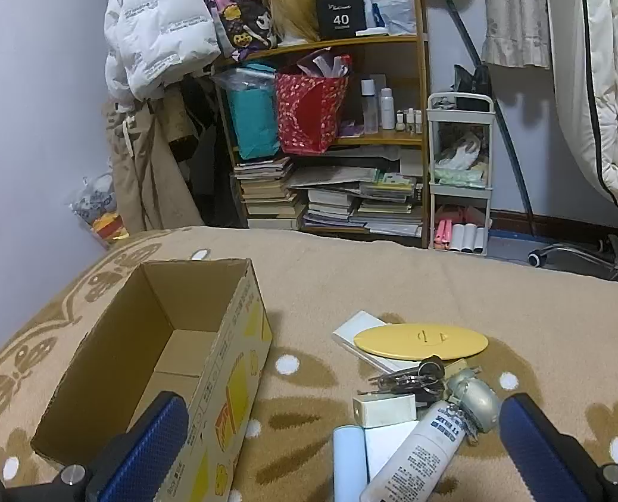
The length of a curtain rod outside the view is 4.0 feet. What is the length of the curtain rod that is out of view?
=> The curtain rod is 4.0 feet long.
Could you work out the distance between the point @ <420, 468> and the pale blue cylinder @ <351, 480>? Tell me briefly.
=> ~6.0 centimetres
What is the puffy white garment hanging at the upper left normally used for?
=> Keeping warm
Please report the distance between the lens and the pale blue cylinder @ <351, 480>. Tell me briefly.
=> The camera is 24.8 centimetres from the pale blue cylinder @ <351, 480>.
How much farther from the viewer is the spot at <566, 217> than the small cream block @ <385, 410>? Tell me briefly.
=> Looks like 89.5 centimetres.
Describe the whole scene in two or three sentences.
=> An open, empty cardboard box sits on a patterned blanket beside a small pile of objects, including a yellow oval item, a printed tube and a pale blue cylinder. Behind them are a shelf crammed with papers, bags and bottles, a small white cart, and some hanging clothes. Two dark blue gripper fingers reach in from the lower edges.
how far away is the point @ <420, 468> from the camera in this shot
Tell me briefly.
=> Estimated at 22.1 centimetres.
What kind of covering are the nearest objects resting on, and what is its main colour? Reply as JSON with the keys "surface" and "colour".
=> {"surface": "blanket", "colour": "beige"}
